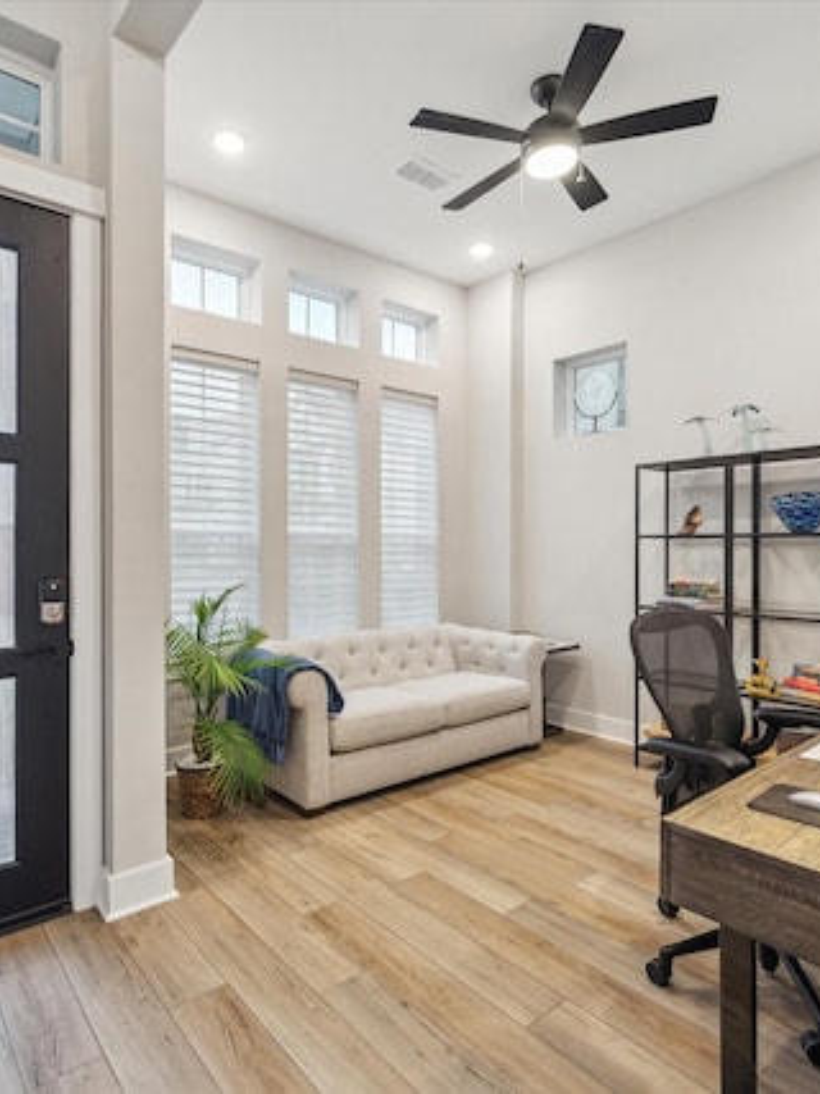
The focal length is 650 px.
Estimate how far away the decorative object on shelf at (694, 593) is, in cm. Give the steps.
Endpoints: (664, 591), (723, 594)
True size ~ 36.2 cm
Apparent size = sqrt((723 - 664)**2 + (594 - 591)**2) = 59 px
Depth = focal length * true size / apparent size = 650 * 36.2 / 59 = 398.8 cm
